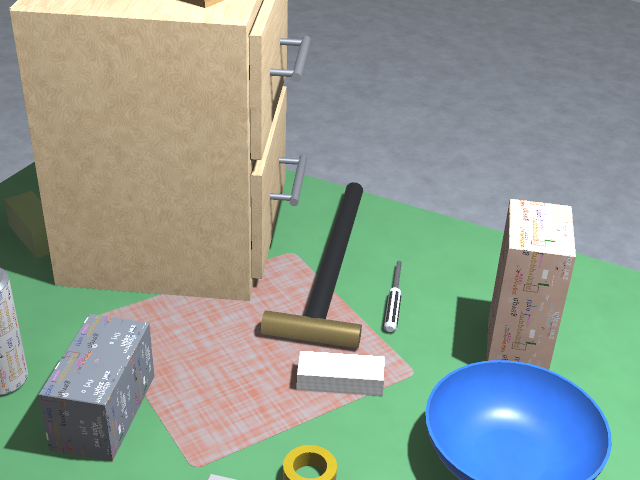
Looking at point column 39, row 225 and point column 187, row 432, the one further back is point column 39, row 225.
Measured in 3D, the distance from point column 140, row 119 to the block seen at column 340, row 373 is three hundred thirty-eight millimetres.
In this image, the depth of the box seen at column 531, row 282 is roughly nine hundred eight millimetres.
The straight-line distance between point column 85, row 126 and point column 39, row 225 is two hundred thirteen millimetres.
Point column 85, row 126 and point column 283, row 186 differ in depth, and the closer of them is point column 85, row 126.
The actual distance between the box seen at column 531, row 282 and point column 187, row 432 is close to three hundred seventy-four millimetres.
